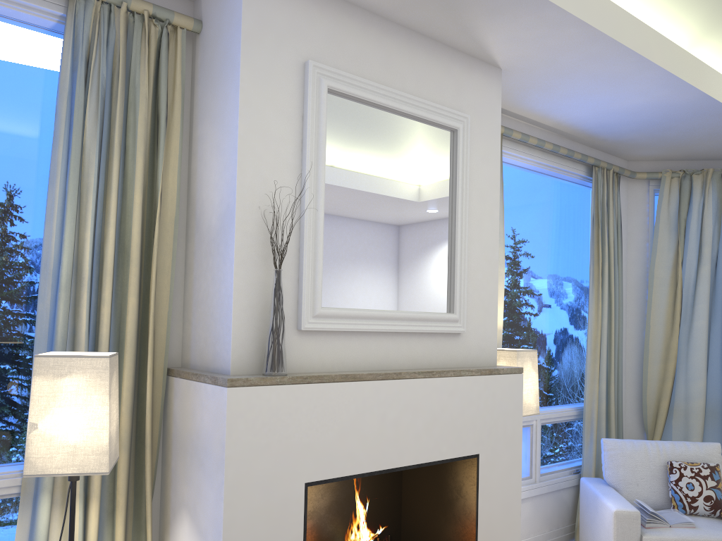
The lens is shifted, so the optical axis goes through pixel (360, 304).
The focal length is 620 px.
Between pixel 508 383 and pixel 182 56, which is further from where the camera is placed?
pixel 508 383

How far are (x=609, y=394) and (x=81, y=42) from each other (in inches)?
138

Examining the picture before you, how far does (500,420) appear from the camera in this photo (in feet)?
8.83

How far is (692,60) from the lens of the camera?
3.01 meters

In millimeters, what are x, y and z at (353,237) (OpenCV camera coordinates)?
(-27, -247, 2305)

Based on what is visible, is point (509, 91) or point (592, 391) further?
point (592, 391)

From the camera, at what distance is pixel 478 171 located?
9.08 feet

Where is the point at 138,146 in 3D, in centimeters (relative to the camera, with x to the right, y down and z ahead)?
(-75, -53, 210)

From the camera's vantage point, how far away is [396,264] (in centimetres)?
244

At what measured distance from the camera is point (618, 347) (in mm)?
4062

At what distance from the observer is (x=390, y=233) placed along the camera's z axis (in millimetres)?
2423

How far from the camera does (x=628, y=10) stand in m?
2.79

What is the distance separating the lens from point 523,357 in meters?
2.99

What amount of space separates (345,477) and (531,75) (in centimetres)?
204

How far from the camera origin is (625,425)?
430cm

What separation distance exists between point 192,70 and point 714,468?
3.20 metres

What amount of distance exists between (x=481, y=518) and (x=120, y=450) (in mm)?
1466

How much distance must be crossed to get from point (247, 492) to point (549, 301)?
2.57m

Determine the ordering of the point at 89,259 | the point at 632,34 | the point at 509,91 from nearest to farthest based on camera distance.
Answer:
the point at 89,259 → the point at 632,34 → the point at 509,91

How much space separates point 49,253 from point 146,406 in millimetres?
584

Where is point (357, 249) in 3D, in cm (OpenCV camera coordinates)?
(-1, -20, 232)

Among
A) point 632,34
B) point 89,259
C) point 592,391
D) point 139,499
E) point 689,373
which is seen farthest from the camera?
point 689,373

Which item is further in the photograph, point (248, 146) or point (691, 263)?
point (691, 263)
